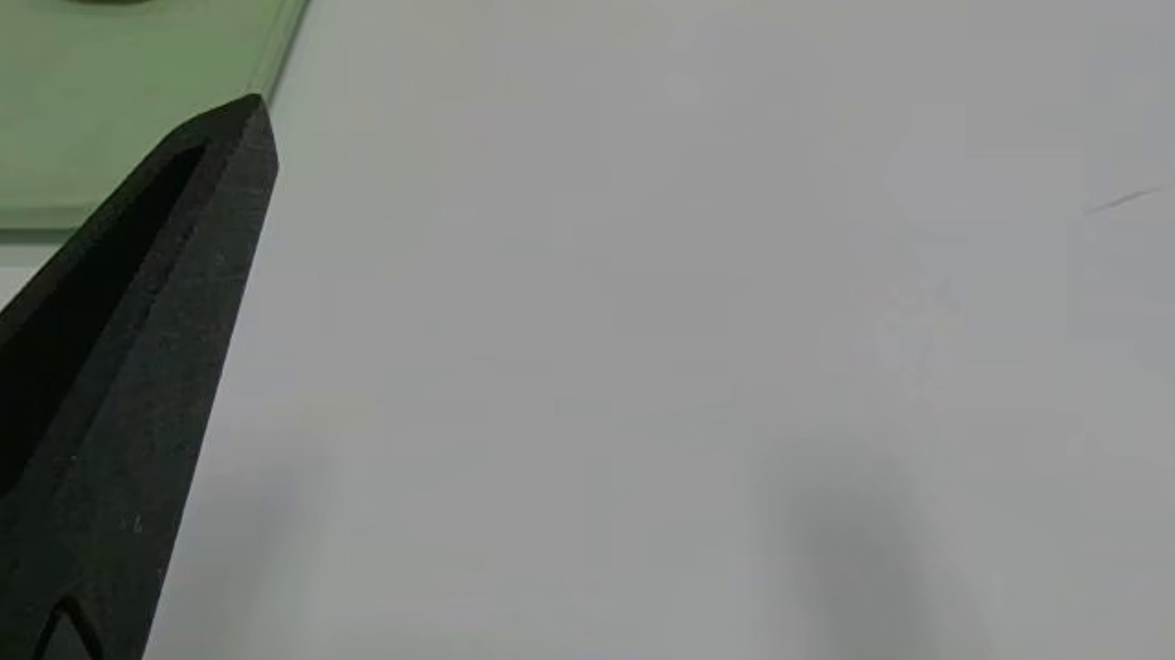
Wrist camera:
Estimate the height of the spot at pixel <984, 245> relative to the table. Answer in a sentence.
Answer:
Its height is 0.0 cm.
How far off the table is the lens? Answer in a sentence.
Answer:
It's 18.8 cm up.
